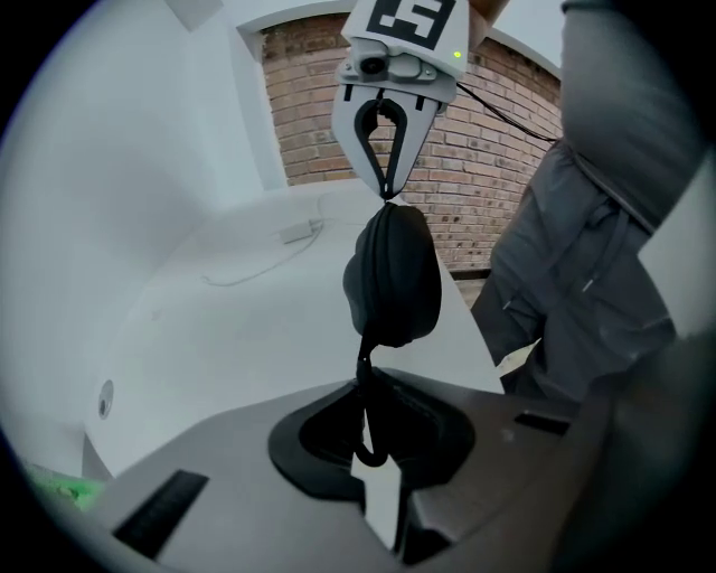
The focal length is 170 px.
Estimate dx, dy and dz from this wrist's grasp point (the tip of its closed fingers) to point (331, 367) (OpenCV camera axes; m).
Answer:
(-0.030, 0.010, 0.016)

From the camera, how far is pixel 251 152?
41.5 centimetres

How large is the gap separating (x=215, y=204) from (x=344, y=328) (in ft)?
2.105

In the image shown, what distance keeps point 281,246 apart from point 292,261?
0.053 metres

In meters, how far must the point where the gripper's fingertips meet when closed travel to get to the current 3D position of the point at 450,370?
0.065

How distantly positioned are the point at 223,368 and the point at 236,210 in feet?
1.597

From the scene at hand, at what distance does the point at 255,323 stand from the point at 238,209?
18.02 inches

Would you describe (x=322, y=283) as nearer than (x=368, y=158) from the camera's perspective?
No

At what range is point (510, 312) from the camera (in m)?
0.269

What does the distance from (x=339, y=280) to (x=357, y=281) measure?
0.323ft

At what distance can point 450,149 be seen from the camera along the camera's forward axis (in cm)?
56.4

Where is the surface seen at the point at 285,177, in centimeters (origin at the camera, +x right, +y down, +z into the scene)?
(-33.5, -50.1, 64.8)

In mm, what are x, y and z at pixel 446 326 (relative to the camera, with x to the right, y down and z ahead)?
(81, 36, 146)

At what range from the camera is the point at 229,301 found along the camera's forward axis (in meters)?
0.182

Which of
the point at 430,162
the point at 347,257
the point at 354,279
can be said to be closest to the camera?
the point at 354,279

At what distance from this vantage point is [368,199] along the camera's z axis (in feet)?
1.223

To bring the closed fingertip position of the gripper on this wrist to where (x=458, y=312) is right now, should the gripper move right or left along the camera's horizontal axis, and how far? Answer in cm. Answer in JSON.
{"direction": "right", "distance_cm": 9.0}

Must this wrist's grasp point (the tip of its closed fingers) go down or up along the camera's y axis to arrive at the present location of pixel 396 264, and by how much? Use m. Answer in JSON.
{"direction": "up", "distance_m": 0.067}

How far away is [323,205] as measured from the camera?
0.364 metres

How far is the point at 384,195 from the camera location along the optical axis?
16.0cm

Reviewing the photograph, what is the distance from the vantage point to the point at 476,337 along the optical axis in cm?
13.4

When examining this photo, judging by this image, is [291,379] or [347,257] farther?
[347,257]

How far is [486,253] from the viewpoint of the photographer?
96.4 cm

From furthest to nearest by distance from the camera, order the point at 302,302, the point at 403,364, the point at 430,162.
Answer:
the point at 430,162 → the point at 302,302 → the point at 403,364

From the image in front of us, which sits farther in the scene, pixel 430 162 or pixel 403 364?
pixel 430 162

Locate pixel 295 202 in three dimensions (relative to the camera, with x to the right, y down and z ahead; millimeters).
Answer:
(-168, -225, 399)

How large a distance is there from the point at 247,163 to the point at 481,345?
0.752 m
